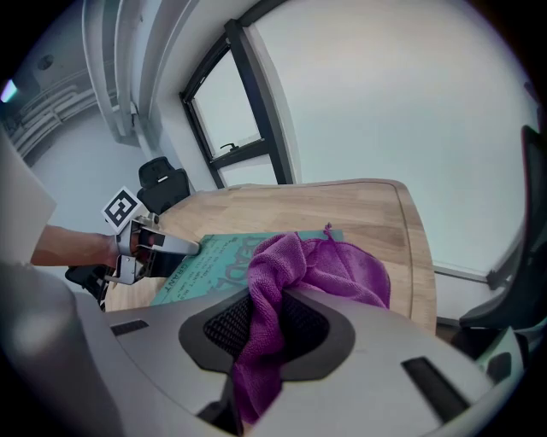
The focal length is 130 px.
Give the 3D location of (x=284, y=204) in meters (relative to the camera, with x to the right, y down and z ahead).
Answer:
(0.025, -0.051, 0.329)

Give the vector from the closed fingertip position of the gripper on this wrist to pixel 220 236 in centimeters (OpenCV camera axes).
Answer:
(-8.9, -3.0, 11.5)

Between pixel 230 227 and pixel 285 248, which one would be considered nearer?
pixel 285 248

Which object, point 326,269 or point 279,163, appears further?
point 279,163

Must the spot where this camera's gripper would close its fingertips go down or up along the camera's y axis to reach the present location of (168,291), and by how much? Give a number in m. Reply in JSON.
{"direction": "down", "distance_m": 0.048}

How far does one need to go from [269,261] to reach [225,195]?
0.51 m

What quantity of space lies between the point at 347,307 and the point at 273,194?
0.37 m

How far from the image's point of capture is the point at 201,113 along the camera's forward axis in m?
0.89

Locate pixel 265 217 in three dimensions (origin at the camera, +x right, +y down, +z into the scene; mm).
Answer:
(-22, -16, 304)

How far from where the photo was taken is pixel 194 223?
15.80 inches

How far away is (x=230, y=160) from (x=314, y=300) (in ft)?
3.86

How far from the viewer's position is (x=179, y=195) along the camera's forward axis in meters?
1.10

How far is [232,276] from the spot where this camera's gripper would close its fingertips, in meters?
0.06

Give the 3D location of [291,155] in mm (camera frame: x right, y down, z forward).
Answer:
(105, -438, 764)

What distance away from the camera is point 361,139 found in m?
0.47

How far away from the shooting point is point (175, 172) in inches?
40.07

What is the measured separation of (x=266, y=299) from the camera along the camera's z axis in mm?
91

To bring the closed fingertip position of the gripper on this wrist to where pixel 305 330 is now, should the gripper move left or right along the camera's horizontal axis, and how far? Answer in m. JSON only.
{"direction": "right", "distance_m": 0.028}

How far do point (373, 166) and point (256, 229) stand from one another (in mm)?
640

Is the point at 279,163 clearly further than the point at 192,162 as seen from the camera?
No

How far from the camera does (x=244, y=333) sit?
8.3 centimetres

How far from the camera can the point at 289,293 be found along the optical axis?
8.7 cm

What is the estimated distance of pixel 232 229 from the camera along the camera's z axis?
11.96 inches

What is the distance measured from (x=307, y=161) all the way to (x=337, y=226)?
64.8 cm

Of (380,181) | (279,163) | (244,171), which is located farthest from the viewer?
(244,171)

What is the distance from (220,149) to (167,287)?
1.27 metres

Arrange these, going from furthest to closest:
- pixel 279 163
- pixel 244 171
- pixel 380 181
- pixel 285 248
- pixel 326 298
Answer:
pixel 244 171
pixel 279 163
pixel 380 181
pixel 285 248
pixel 326 298
